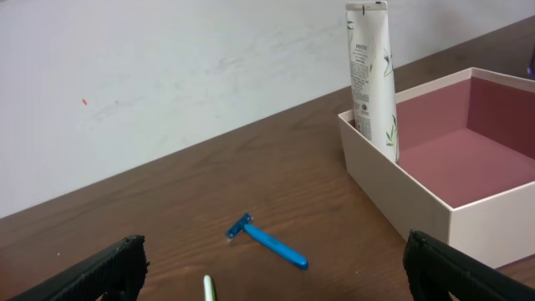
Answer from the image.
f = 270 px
left or right of the jaws: the tube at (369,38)
right
How far sideways must you move the gripper to be aligned with the blue razor at (288,254)? (in m) Round it. Number only. Count right as positive.
0.02
My camera shows the blue razor at (288,254); should I move up or down in this frame to point straight at it?
down
In the direction the gripper is pointing, how far off is the blue razor at (288,254)? (in m) Round it. Number only.
0.14
